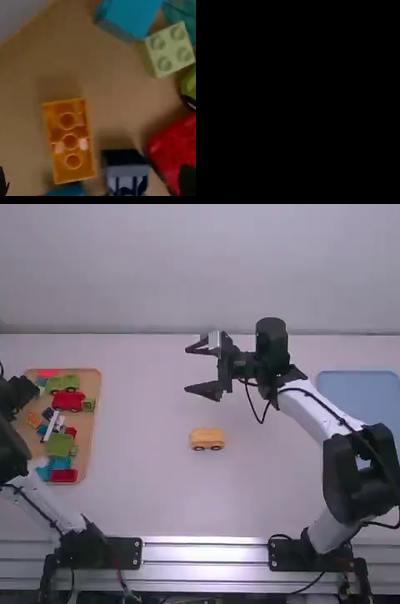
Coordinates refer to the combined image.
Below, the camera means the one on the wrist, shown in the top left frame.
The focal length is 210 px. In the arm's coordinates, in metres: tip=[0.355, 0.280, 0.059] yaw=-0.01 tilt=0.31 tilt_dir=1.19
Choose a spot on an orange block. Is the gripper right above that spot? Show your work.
Orange block: pixel (70, 140)
Where the gripper would land: (84, 136)
Offset right in the picture ≈ -0.010 m
Offset up in the picture ≈ -0.003 m
Picture right, in the arm's axes = (cos(yaw), sin(yaw)) = (cos(-0.01), sin(-0.01)) = (1.000, -0.010)
Picture up, in the arm's axes = (-sin(yaw), cos(yaw)) = (0.010, 1.000)
Move = offset right × picture right + offset up × picture up = -0.010 × (1.000, -0.010) + (-0.003) × (0.010, 1.000) = (-0.010, -0.003) m
Target = tip + move = (0.355, 0.280) + (-0.010, -0.003) = (0.345, 0.277) m
Length of the move = √((-0.010)² + (-0.003)²) = 0.010 m
Lined up (within 0.02 m)? 0.010 < 0.02, so yes
